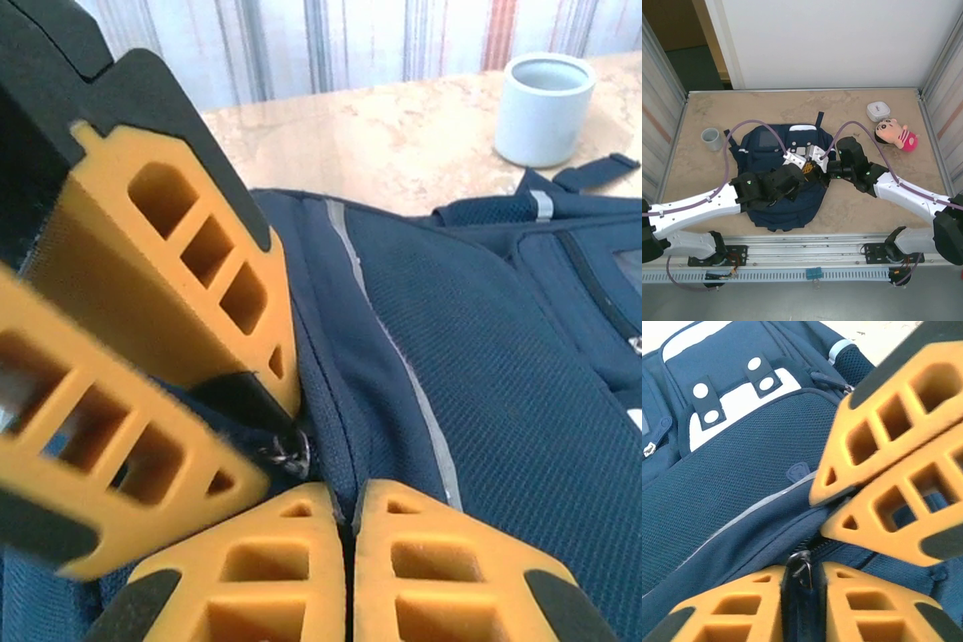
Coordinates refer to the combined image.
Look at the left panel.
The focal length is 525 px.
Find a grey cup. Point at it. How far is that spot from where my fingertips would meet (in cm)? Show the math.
Where the fingertips would meet: at (360, 518), depth ≈ 9.4 cm
Grey cup: at (543, 107), depth ≈ 42.7 cm
Forward = object depth − fingertip depth = 42.7 − 9.4 = 33.3 cm
Right of the fingertips ≈ 15.4 cm
Down from the fingertips ≈ -21.0 cm
Distance = √(forward² + right² + down²) = √(33.3² + 15.4² + (-21.0)²) = 42.3 cm
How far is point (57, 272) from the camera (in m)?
0.071
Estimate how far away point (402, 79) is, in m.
0.665
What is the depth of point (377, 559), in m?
0.066
